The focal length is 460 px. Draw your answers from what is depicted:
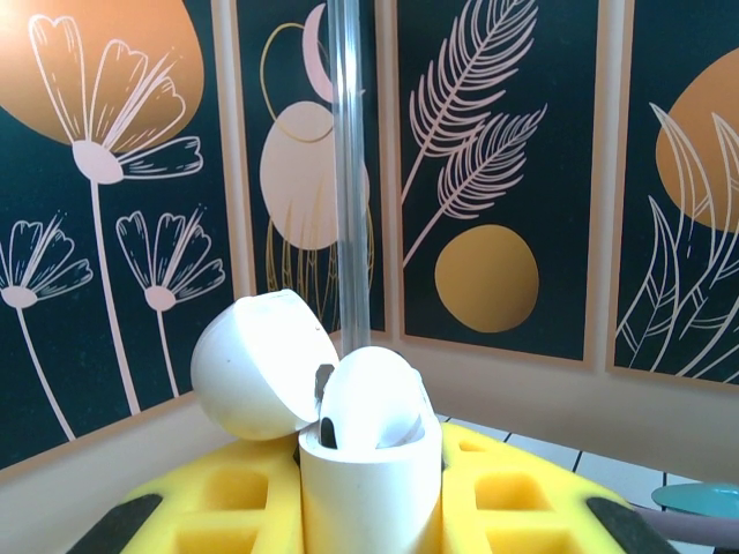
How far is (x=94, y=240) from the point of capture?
0.498 meters

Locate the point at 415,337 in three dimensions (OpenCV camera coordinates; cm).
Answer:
(8.8, 10.7, 84.5)

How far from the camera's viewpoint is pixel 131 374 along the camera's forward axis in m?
0.543

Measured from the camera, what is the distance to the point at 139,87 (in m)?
0.528

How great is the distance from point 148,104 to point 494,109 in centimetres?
48.7

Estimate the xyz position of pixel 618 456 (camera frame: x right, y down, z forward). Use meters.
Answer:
(0.372, 0.262, 0.671)

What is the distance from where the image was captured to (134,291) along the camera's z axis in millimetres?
540

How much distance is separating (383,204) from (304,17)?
336mm

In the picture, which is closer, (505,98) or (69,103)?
(69,103)

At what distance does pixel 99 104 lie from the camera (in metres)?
0.494

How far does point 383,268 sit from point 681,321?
18.57 inches

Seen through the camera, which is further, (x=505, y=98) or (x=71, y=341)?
(x=505, y=98)

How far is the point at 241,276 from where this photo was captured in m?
0.675

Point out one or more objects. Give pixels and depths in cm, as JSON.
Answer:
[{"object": "small white charging case", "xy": [370, 479], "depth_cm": 4.7}]

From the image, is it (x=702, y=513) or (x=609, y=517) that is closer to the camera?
(x=609, y=517)

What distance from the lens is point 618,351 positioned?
0.657 metres

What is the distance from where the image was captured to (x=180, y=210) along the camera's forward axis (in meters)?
0.585

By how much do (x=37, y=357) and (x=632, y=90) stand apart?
77.1cm
